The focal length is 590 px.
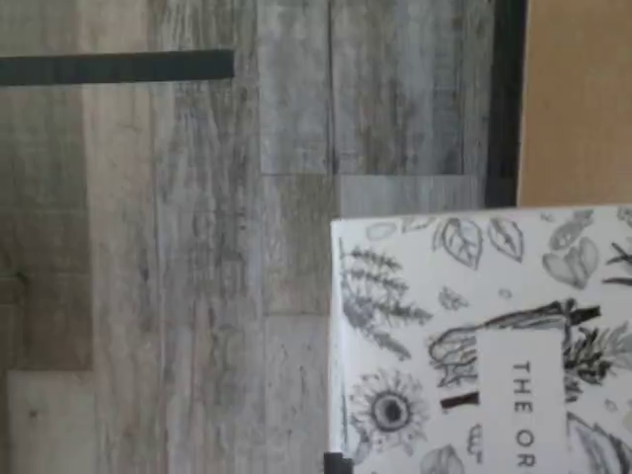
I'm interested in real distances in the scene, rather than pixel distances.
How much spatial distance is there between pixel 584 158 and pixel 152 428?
0.33 metres

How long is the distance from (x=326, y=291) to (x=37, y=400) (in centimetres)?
22.0

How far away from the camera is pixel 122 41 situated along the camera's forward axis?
392mm

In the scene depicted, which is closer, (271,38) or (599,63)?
(599,63)

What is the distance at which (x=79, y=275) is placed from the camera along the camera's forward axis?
0.41 m

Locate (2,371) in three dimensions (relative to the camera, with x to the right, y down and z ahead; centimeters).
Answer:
(-22.7, 8.7, 42.3)

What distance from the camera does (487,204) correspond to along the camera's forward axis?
397mm

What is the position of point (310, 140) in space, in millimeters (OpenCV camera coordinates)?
(-9, -71, 395)

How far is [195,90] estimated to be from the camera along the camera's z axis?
394mm

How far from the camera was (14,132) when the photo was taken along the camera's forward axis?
40.3 centimetres

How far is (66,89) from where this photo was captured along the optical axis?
1.305ft

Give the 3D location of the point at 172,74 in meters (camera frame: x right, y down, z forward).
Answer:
(-0.100, -0.114, 0.393)

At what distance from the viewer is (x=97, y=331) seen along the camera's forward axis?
41.8 cm

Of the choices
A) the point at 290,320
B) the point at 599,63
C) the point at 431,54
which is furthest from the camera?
the point at 290,320

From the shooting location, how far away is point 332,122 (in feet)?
1.29

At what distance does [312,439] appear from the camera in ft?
1.38

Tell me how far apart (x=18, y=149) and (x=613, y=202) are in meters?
0.37

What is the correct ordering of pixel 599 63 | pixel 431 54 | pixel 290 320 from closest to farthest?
pixel 599 63
pixel 431 54
pixel 290 320

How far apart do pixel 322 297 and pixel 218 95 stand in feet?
0.50

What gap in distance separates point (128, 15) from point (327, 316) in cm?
23.7

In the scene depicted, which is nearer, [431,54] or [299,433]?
[431,54]

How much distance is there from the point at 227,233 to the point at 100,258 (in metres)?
0.09

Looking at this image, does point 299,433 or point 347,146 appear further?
point 299,433
